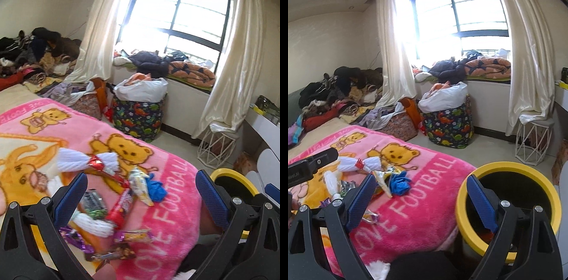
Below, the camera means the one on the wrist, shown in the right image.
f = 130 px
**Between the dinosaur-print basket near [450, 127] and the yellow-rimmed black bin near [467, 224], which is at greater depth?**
The dinosaur-print basket.

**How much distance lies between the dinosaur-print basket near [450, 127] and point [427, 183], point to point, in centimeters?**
Around 93.7 cm.

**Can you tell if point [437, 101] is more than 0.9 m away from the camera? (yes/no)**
Yes.

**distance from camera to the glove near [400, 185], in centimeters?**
Around 30.2 cm.

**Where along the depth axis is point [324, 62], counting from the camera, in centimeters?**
Around 147.0 cm.

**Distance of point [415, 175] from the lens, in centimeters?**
Around 37.0 cm.

